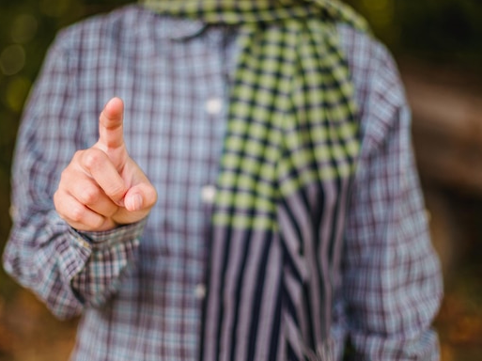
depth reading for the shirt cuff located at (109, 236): 96.5 cm
